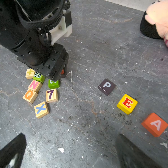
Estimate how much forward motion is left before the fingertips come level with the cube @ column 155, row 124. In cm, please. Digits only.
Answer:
6.8
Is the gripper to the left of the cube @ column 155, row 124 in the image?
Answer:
yep
